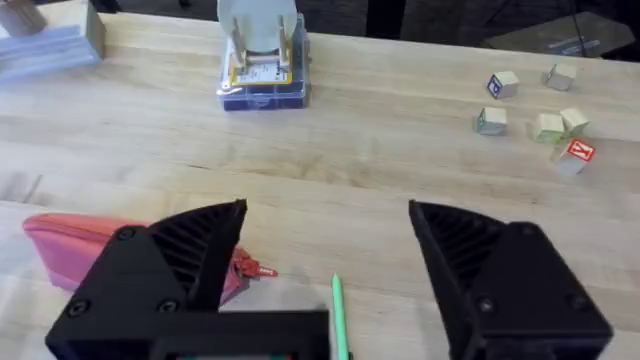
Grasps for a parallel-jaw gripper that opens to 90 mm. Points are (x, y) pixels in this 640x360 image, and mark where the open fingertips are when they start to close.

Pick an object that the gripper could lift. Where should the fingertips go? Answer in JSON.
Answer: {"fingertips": [[462, 123], [515, 127]]}

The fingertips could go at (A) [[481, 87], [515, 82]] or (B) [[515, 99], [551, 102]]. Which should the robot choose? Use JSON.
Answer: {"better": "A", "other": "misses"}

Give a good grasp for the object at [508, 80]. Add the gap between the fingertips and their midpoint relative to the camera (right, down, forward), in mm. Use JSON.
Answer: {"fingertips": [[483, 86], [519, 91]], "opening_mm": 56, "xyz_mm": [283, -138, 583]}

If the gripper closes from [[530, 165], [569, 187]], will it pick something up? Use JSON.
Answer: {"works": false, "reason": "misses"}

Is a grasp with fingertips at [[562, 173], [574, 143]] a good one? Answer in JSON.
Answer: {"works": true}

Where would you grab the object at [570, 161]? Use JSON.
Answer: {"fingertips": [[551, 148], [590, 169]]}

